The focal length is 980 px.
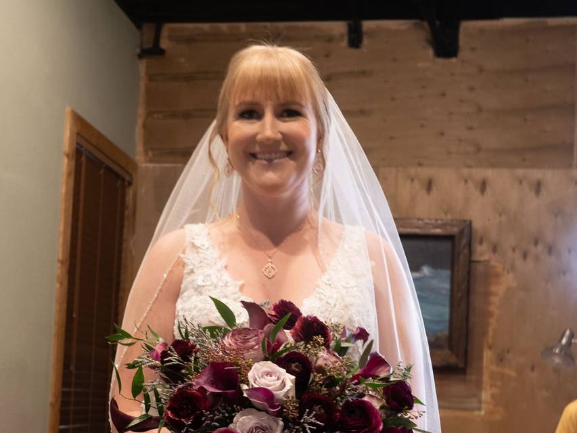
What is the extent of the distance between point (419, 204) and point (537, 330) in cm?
88

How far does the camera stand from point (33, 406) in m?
3.91

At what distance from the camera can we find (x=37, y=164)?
12.8 feet

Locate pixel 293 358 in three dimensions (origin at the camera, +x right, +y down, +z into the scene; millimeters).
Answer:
(8, 226, 1561)

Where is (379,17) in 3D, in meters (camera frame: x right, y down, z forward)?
(0.49, -1.07, 5.26)

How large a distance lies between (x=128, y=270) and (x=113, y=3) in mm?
1396

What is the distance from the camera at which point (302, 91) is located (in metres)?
2.09

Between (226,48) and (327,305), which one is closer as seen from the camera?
(327,305)

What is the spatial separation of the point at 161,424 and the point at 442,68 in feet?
12.9

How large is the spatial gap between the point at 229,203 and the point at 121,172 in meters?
2.55

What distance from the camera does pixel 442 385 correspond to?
5030 millimetres

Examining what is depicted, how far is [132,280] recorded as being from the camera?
5267 mm

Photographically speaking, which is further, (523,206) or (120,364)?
(523,206)

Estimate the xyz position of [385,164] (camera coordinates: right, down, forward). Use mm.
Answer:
(508, -272, 5151)

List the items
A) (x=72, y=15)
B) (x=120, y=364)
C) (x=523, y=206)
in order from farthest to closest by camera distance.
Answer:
(x=523, y=206) > (x=72, y=15) > (x=120, y=364)

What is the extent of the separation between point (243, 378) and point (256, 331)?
0.08 meters

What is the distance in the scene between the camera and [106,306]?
4.91 m

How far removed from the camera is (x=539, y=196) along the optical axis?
5099 mm

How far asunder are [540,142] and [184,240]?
3305mm

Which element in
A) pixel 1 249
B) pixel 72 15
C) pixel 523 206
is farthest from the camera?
pixel 523 206

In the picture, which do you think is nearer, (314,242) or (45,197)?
(314,242)

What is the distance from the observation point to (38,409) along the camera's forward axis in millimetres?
3970

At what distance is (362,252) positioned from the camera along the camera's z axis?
88.8 inches
